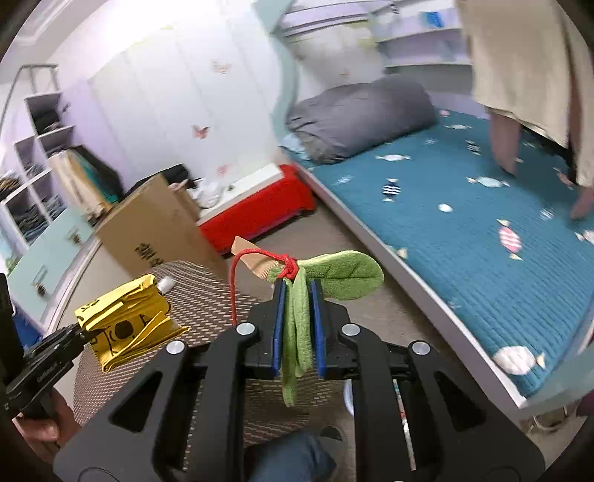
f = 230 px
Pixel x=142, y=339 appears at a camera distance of 14 centimetres.
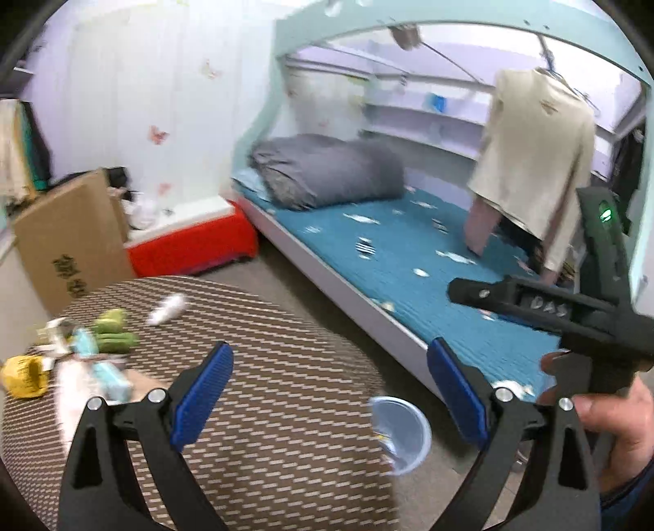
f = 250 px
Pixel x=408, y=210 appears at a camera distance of 140 centimetres.
